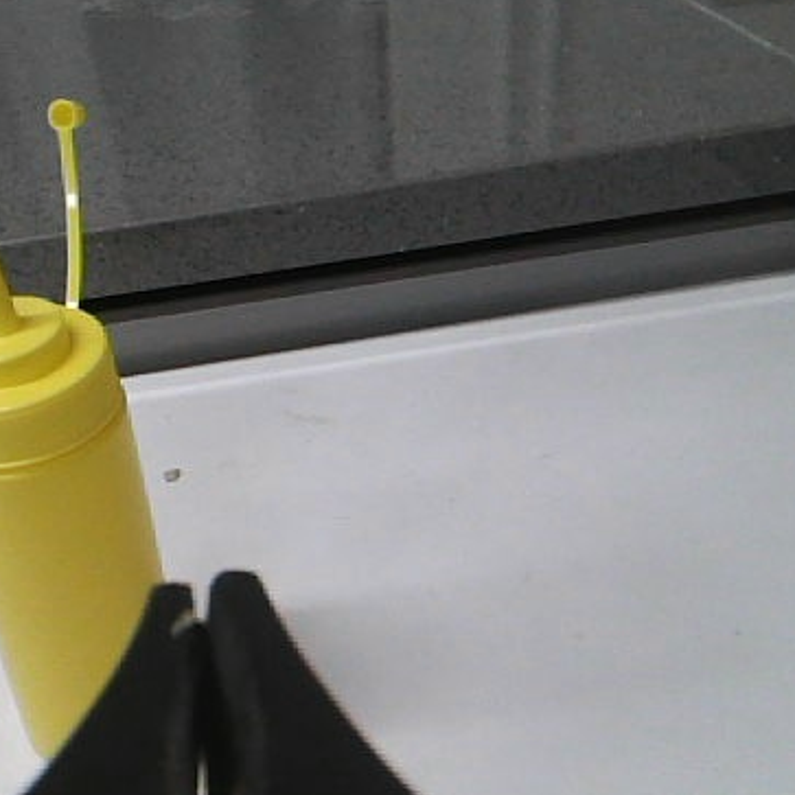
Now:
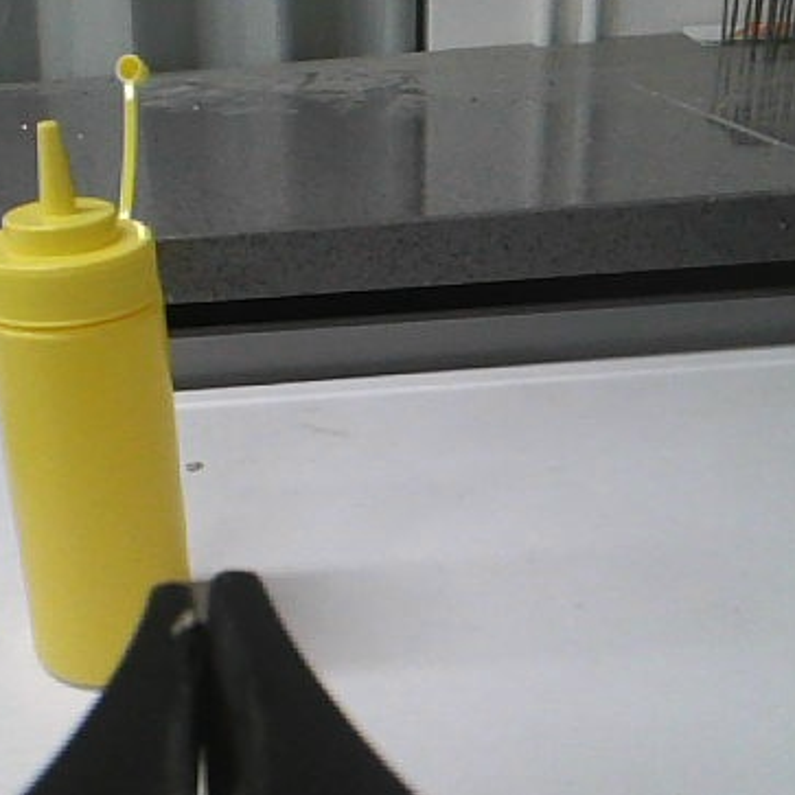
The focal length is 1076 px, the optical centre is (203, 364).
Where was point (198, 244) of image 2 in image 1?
[155, 230]
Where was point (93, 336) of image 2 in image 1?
[53, 471]
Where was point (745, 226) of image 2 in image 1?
[737, 162]
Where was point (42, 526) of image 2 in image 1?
[21, 642]
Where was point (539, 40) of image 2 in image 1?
out of view
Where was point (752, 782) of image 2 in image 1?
out of view
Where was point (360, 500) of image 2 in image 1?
[347, 511]
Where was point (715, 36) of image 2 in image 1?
out of view
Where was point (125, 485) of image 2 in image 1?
[105, 599]
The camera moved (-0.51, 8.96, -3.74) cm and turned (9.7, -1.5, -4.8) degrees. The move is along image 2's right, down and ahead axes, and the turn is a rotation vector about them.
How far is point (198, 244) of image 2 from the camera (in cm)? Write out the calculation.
Match in image 1: (155, 230)
Lens distortion: small
Without the rotation = (155, 230) rotated by (-9.7, 1.5, 4.8) degrees = (187, 410)
Shift in y = 410 - 244 = 166 px
Pixels from centre = 410 - 364 = 46 px
Depth = (focal length × move down - pixels from centre × move ahead) / shift = (1076 × 8.96 - 46 × (-3.74)) / 166 = (9640.96 - (-172.04)) / 166 = 9813 / 166 = 59.1 cm
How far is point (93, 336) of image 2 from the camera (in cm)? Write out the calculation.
Match in image 1: (53, 471)
Lens distortion: small
Without the rotation = (53, 471) rotated by (-9.7, 1.5, 4.8) degrees = (61, 647)
Shift in y = 647 - 336 = 311 px
Pixels from centre = 647 - 364 = 283 px
Depth = (focal length × move down - pixels from centre × move ahead) / shift = (1076 × 8.96 - 283 × (-3.74)) / 311 = (9640.96 - (-1058.42)) / 311 = 10699.38 / 311 = 34.4 cm
